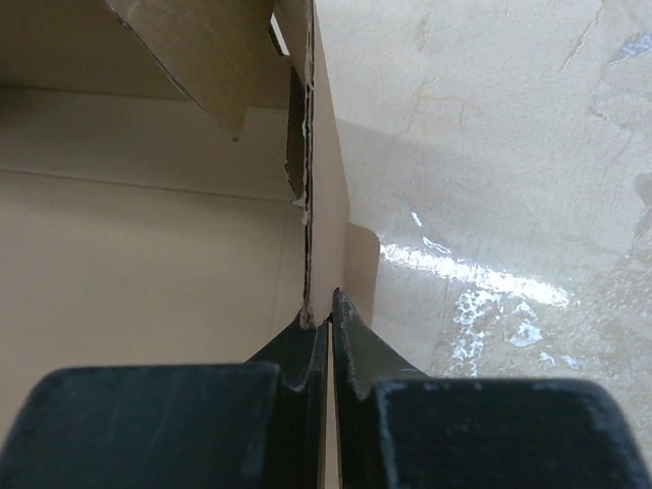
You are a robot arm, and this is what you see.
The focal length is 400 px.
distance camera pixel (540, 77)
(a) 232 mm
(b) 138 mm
(a) 232 mm
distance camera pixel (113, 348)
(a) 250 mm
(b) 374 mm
(a) 250 mm
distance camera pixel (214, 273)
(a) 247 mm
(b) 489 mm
(a) 247 mm
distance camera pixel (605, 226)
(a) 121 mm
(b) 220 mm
(b) 220 mm
